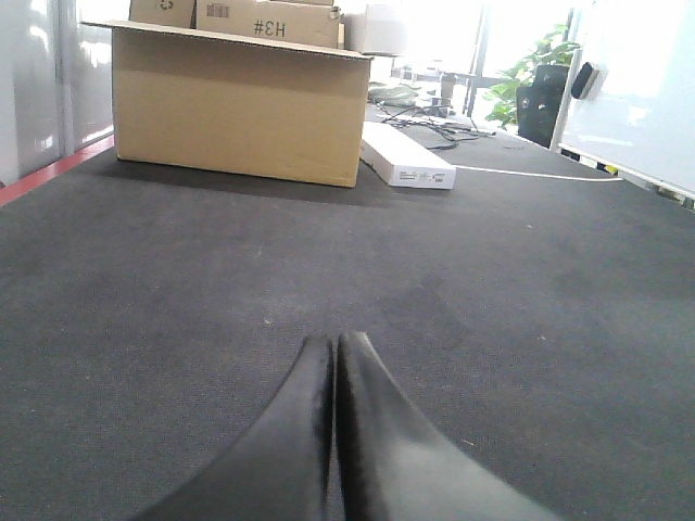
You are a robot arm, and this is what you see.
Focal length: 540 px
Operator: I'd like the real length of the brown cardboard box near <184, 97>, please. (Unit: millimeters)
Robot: 447 mm
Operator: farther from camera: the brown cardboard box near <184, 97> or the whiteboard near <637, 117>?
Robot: the whiteboard
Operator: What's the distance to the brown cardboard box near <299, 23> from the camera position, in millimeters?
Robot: 946 mm
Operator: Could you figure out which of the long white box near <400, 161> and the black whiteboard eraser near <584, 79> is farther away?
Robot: the black whiteboard eraser
